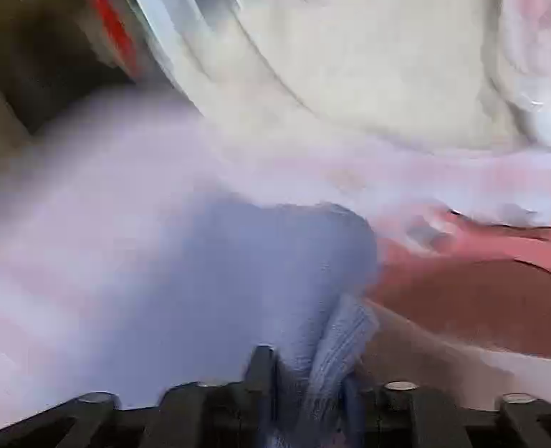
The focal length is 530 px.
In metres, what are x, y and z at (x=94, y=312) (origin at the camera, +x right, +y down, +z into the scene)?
(-0.119, 0.058, 0.334)

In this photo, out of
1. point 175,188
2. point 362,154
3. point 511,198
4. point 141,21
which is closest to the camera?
point 511,198

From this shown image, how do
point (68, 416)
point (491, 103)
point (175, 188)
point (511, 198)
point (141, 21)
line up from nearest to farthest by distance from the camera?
1. point (68, 416)
2. point (511, 198)
3. point (491, 103)
4. point (175, 188)
5. point (141, 21)

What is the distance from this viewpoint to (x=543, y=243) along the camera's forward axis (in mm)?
237

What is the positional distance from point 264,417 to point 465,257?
0.185 meters

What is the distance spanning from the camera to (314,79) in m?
0.392

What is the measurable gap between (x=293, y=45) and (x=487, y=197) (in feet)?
0.673

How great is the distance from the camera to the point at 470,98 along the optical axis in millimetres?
311

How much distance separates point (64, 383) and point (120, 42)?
18.86 inches

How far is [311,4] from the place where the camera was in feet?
1.297

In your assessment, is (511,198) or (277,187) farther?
(277,187)

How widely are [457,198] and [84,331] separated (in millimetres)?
242

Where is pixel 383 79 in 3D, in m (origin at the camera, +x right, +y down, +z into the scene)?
(0.074, -0.100, 0.355)

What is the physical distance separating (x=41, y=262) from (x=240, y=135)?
0.643ft

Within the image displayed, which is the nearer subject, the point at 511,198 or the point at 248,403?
the point at 248,403

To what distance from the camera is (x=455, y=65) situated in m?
0.316

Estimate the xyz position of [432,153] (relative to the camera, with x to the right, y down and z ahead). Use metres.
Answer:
(0.098, -0.044, 0.324)

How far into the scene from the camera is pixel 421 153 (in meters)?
0.329

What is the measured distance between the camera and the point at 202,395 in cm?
9.1

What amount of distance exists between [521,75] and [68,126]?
558 millimetres

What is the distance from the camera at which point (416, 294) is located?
0.245 m

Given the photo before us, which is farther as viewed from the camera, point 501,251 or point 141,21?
point 141,21

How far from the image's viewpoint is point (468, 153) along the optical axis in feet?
1.019
